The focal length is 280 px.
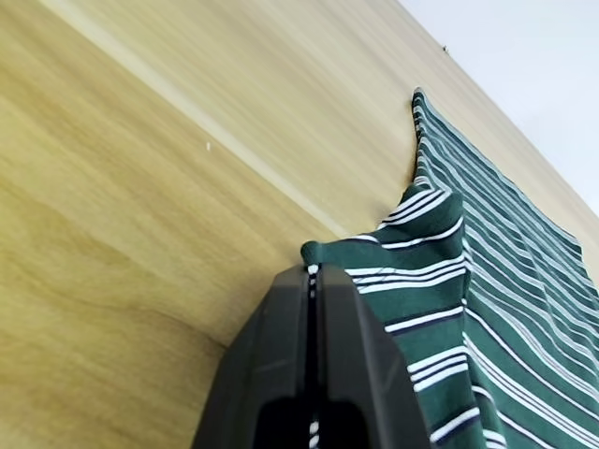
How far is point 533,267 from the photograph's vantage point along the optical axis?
0.229 metres

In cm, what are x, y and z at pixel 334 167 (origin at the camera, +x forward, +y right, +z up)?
(15.6, 1.7, 4.2)

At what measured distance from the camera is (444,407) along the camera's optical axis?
9.5cm

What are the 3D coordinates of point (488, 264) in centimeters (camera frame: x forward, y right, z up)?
(19.1, 12.4, -1.4)

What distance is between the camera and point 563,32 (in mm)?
532

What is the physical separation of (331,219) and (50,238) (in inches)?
3.86

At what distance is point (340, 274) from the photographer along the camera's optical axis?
83 millimetres

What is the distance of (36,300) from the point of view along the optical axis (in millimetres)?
61

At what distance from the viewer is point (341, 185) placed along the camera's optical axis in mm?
150

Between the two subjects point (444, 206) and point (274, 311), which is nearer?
point (274, 311)

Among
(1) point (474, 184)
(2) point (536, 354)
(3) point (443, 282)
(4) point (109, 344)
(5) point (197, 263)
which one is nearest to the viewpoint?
(4) point (109, 344)

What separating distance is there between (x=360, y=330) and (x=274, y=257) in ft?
0.165

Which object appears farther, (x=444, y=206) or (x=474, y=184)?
(x=474, y=184)

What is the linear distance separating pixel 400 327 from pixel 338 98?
0.168m

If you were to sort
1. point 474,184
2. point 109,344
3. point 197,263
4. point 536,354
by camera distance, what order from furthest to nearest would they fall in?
point 474,184
point 536,354
point 197,263
point 109,344

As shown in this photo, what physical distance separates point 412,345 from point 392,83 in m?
0.288

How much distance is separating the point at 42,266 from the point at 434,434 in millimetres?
118

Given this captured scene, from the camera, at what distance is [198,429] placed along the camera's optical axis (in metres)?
0.051

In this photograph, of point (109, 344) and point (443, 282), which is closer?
point (109, 344)

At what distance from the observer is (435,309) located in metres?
0.116

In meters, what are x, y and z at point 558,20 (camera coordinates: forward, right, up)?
(0.523, 0.485, 0.427)

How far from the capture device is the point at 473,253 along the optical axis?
18.6 centimetres

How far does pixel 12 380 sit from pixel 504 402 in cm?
16.6
